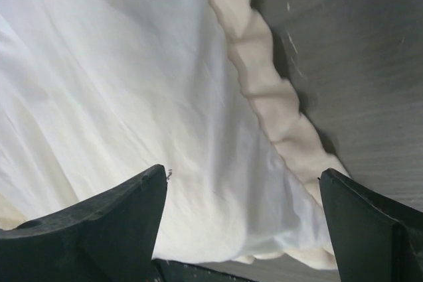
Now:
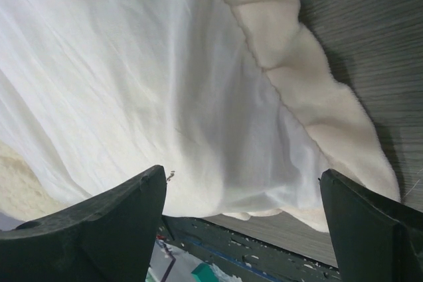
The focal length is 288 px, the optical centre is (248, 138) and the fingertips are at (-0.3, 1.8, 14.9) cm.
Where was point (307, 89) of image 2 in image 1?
[304, 157]
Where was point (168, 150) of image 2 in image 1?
[203, 207]
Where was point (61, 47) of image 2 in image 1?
[123, 130]
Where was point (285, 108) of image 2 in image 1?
[289, 171]
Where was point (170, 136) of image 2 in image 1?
[206, 195]
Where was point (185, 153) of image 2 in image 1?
[217, 209]
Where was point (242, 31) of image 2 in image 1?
[256, 116]
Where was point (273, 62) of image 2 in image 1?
[279, 137]
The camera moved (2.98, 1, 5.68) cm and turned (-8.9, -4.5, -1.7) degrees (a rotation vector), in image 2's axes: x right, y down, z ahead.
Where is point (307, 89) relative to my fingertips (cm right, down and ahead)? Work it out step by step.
In image 1: (304, 157)
Lens distortion: small
Without the rotation = (304, 157) rotated by (8.9, 4.5, 1.7) degrees = (328, 114)
Shift in y = 114 - 89 = 25 px
Pixels from centre = 114 - 138 = -24 px
Depth = (focal length × move down - pixels from centre × move ahead) / shift = (288 × 1 - (-24) × 5.68) / 25 = (288 - (-136.32)) / 25 = 424.32 / 25 = 17.0 cm
Right of the camera = (x - centre x) × depth / focal length = (307 - 248) × 17.0 / 288 = 3.5 cm
Down from the camera = (y - centre y) × depth / focal length = (89 - 138) × 17.0 / 288 = -2.9 cm
From the fingertips = (right, down, depth) - fingertips = (3.5, -2.9, 17.0) - (-0.3, 1.8, 14.9) = (3.8, -4.7, 2.1) cm
Is that point where the fingertips would close? no
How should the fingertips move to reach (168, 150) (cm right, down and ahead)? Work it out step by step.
In image 1: (203, 207)
Lens distortion: small
Without the rotation = (203, 207) rotated by (8.9, 4.5, 1.7) degrees = (225, 160)
Shift in x = 225 - 168 = 57 px
Pixels from centre = 225 - 248 = -23 px
Depth = (focal length × move right - pixels from centre × move ahead) / shift = (288 × 2.98 - (-23) × 5.68) / 57 = (858.24 - (-130.64)) / 57 = 988.88 / 57 = 17.3 cm
Right of the camera = (x - centre x) × depth / focal length = (168 - 248) × 17.3 / 288 = -4.8 cm
Down from the camera = (y - centre y) × depth / focal length = (150 - 138) × 17.3 / 288 = 0.7 cm
From the fingertips = (right, down, depth) - fingertips = (-4.8, 0.7, 17.3) - (-0.3, 1.8, 14.9) = (-4.5, -1.1, 2.4) cm
Is that point where the fingertips would close? no
